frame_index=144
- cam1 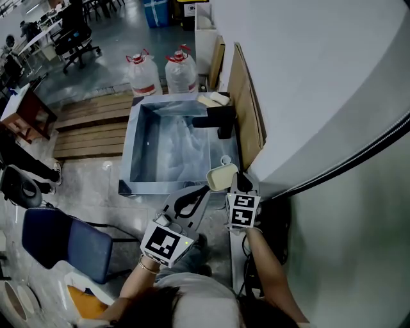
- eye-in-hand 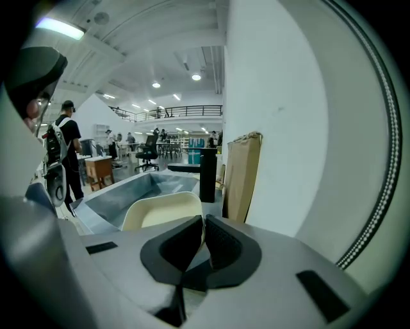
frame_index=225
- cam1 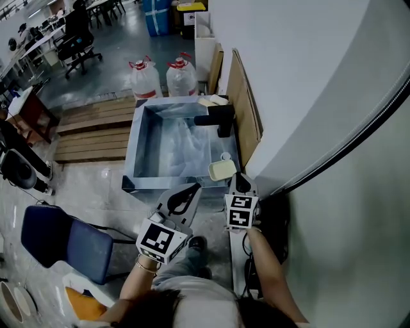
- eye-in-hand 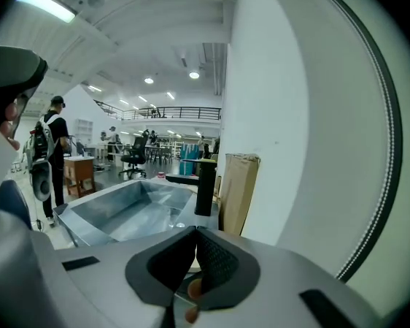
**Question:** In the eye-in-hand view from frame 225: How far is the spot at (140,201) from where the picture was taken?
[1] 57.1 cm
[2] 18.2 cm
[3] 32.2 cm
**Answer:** [1] 57.1 cm

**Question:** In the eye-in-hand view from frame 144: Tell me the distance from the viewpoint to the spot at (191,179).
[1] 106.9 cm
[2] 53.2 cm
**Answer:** [2] 53.2 cm

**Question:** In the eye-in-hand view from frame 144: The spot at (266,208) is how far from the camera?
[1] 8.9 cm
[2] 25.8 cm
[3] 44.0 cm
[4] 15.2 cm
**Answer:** [1] 8.9 cm

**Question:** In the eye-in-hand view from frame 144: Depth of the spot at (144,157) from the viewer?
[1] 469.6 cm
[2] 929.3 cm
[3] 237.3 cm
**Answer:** [3] 237.3 cm

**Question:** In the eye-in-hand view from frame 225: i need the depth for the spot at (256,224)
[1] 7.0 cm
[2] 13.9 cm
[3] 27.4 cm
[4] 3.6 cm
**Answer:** [2] 13.9 cm

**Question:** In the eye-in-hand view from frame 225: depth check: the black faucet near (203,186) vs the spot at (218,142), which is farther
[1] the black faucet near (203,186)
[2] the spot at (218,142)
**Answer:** [2] the spot at (218,142)

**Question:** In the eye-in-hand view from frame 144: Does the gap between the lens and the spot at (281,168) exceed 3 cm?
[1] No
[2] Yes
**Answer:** [2] Yes

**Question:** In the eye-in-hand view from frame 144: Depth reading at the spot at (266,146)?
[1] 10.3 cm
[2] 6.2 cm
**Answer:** [1] 10.3 cm

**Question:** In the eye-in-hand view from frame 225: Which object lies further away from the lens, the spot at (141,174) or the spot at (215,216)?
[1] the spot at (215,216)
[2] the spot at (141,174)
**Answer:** [2] the spot at (141,174)

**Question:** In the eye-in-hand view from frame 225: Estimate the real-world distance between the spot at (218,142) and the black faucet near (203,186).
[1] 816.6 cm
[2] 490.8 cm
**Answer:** [2] 490.8 cm

